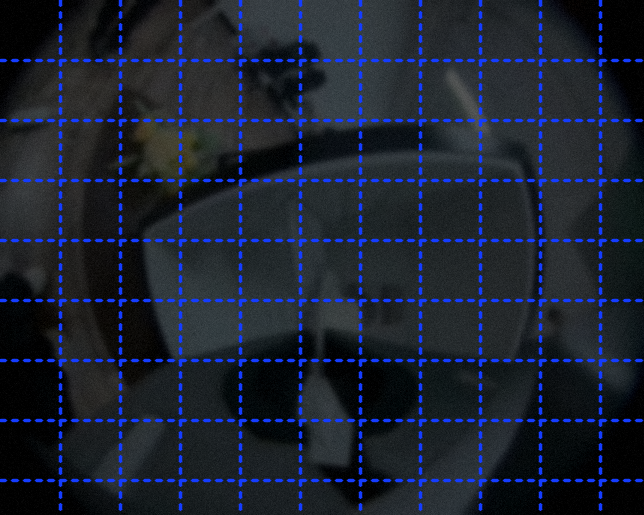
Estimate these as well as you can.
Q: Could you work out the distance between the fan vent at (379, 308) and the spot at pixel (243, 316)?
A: 30.2 centimeters
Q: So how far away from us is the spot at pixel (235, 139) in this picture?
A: 136.6 centimeters
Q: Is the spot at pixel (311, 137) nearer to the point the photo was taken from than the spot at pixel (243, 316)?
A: yes
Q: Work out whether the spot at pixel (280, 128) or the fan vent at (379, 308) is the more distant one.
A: the spot at pixel (280, 128)
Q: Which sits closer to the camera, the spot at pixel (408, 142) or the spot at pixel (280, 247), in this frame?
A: the spot at pixel (408, 142)
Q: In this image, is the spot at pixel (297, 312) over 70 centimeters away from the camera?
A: no
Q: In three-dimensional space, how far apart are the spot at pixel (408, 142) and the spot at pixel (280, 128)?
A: 375.8 centimeters
